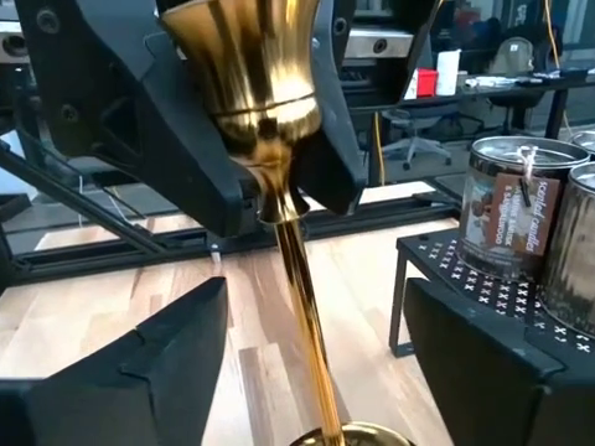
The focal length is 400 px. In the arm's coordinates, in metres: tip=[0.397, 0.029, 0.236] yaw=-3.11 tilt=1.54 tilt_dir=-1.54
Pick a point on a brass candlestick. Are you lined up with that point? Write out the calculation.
Brass candlestick: pixel (243, 37)
Going straight down, the gripper lands at: (325, 292)
Error right in the image ≈ -0.012 m
Error up in the image ≈ -0.010 m, ignoring height (the point only appears above the landing spot because of the viewpoint)
Image right, in the arm's axes = (cos(yaw), sin(yaw)) = (cos(-3.11), sin(-3.11)) = (-1.000, -0.032)
Image up, in the arm's axes = (-sin(yaw), cos(yaw)) = (0.032, -1.000)
Move = error right × image right + error up × image up = -0.012 × (-1.000, -0.032) + (-0.010) × (0.032, -1.000) = (0.012, 0.010) m
Goal = tip + move = (0.397, 0.029) + (0.012, 0.010) = (0.409, 0.039) m
Length of the move = √(0.012² + 0.010²) = 0.016 m
Lined up (within 0.02 m)? 0.016 < 0.02, so yes
